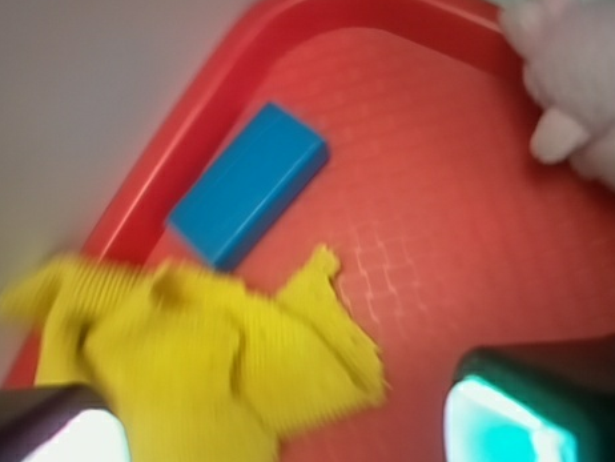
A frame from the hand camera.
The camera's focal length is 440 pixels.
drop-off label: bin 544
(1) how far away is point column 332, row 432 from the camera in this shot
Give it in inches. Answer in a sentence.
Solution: Relative to the camera, point column 332, row 432 sits at a depth of 5.8 inches.
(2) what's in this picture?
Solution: A red tray holds a blue block, a crumpled yellow ribbed cloth and a pale, plush-looking object, with parts of the gripper showing at the bottom corners.
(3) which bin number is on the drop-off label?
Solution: The drop-off label says bin 544.
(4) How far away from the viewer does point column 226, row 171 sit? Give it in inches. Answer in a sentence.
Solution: The depth of point column 226, row 171 is 6.7 inches.
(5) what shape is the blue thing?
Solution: It's a rectangular block.
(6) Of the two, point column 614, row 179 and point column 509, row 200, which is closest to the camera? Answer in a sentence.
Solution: Of point column 509, row 200 and point column 614, row 179, the one nearer the lens is point column 614, row 179.
